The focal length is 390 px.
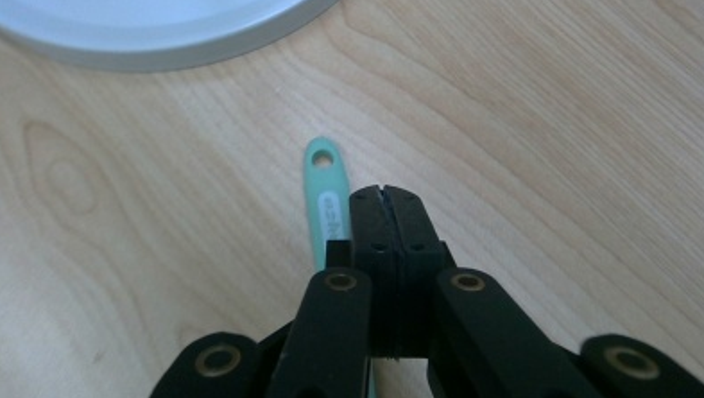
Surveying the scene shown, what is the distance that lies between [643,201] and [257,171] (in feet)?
0.450

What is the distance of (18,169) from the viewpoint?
0.452 ft

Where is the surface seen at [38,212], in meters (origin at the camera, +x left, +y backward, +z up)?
(0.109, -0.134, -0.005)

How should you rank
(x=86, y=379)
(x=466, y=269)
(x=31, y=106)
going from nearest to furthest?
(x=466, y=269) < (x=86, y=379) < (x=31, y=106)

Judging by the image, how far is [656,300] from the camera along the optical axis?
12.8 centimetres

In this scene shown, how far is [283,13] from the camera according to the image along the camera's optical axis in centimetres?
14.5

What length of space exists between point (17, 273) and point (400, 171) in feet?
0.439

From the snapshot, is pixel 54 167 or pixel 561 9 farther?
pixel 561 9

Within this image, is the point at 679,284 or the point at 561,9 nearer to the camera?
the point at 679,284

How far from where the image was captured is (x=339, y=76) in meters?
0.149

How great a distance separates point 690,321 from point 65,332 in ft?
0.660

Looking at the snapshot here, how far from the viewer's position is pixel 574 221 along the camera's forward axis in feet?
0.443

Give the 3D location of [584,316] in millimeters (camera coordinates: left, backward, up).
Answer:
(-75, -127, -38)

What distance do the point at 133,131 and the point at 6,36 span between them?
2.76 inches

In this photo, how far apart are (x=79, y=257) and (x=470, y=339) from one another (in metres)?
0.131

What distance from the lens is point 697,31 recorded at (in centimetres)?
15.7

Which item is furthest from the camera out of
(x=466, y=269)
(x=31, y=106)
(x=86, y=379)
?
(x=31, y=106)

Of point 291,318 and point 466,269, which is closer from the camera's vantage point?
point 466,269

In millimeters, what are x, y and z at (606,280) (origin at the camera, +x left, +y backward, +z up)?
(-85, -130, -27)

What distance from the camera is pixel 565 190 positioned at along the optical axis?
13.8cm

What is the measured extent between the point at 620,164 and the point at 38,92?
219mm

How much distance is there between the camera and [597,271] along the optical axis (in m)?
0.131

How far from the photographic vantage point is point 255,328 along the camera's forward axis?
0.125 meters
